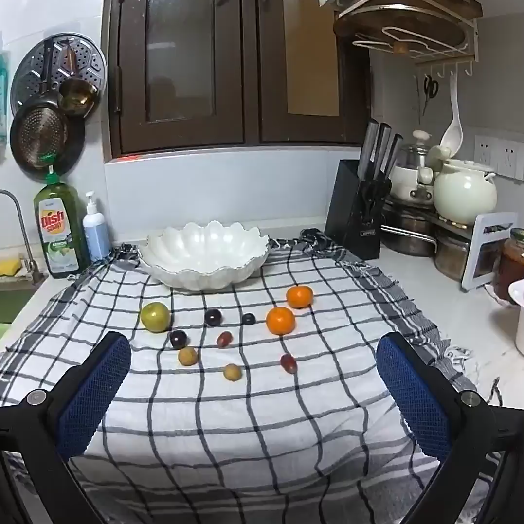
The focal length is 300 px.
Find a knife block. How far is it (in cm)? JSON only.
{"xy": [361, 221], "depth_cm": 66.3}
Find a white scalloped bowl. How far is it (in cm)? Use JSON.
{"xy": [207, 256], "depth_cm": 71.2}
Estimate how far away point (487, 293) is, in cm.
49.9
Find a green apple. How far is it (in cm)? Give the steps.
Position in the image: (155, 317)
Opposite edges: (155, 301), (155, 333)
Size in pixels = 333 − 301 = 32 px
Actual size ≈ 5.0 cm
Depth = focal length × actual size / size in pixels = 300 × 5.0 / 32 = 46.9 cm
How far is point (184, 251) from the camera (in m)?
0.717
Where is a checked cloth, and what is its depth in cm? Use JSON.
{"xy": [249, 421], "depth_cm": 29.5}
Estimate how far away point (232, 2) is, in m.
0.630
